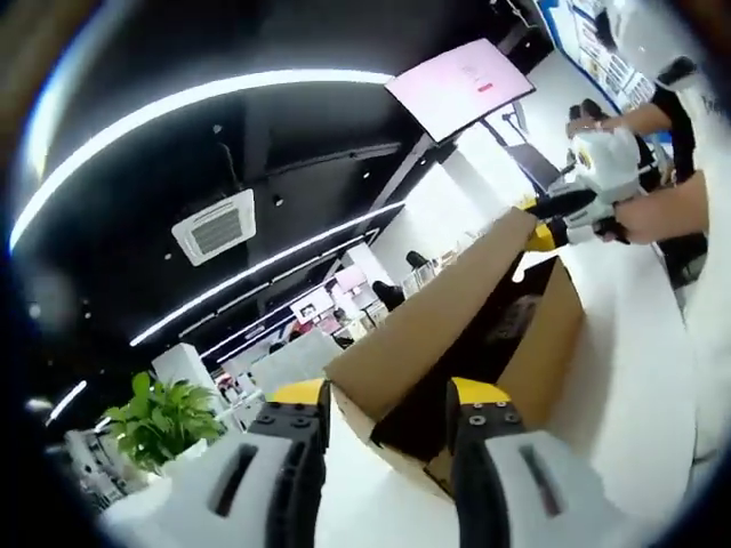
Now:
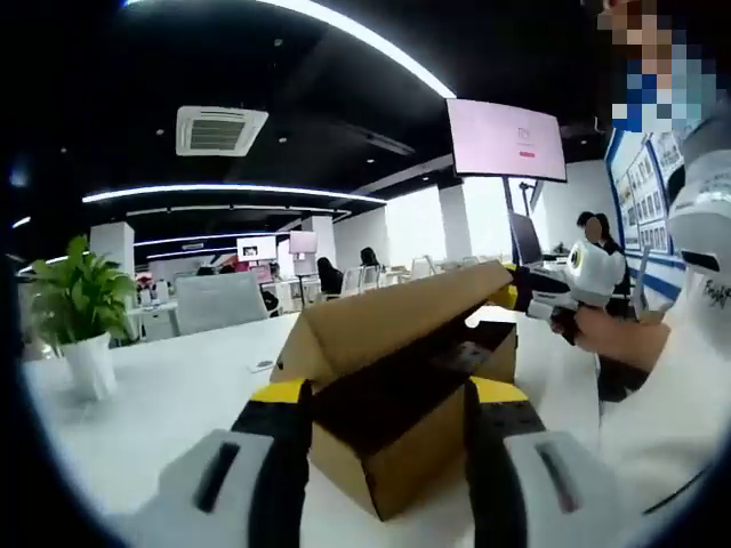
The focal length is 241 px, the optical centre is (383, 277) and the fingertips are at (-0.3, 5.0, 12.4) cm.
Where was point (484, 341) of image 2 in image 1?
[536, 289]
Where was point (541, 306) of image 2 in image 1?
[580, 230]
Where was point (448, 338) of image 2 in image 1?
[496, 308]
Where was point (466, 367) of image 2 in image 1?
[523, 326]
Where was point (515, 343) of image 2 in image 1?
[567, 275]
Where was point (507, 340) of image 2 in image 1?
[554, 277]
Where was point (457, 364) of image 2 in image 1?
[516, 328]
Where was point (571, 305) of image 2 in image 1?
[607, 212]
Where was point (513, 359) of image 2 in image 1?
[574, 291]
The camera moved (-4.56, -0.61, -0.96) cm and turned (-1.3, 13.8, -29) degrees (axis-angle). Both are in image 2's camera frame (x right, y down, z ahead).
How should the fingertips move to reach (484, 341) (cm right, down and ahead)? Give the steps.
In image 1: (536, 289)
Lens distortion: too large to triangulate
Estimated depth ≈ 33.3 cm
Right of the camera ≈ 15.3 cm
Down from the camera ≈ 9.8 cm
From the fingertips = (right, down, depth) - fingertips = (15.3, 9.8, 33.3) - (-0.3, 5.0, 12.4) = (15.6, 4.8, 20.9) cm
Would the fingertips close on that exact spot? no
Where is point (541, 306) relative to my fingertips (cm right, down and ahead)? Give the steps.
In image 1: (580, 230)
Lens distortion: too large to triangulate
Estimated depth ≈ 25.3 cm
Right of the camera ≈ 19.8 cm
Down from the camera ≈ 3.6 cm
From the fingertips = (right, down, depth) - fingertips = (19.8, 3.6, 25.3) - (-0.3, 5.0, 12.4) = (20.1, -1.4, 12.9) cm
Would the fingertips close on that exact spot? no
